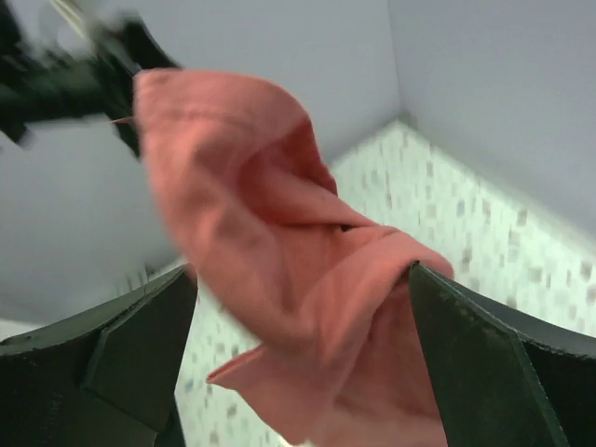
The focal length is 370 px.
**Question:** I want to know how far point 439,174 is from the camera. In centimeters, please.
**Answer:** I'd estimate 80.1 centimeters.

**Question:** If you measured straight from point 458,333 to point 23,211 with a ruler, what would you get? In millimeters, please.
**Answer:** approx 787 millimeters

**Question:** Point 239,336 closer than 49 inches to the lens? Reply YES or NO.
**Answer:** YES

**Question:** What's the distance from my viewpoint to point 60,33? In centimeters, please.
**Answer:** 48.0 centimeters from the camera.

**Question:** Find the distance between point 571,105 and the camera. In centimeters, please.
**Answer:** Point 571,105 sits about 48.2 centimeters away.

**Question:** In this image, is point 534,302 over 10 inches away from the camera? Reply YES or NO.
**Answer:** YES

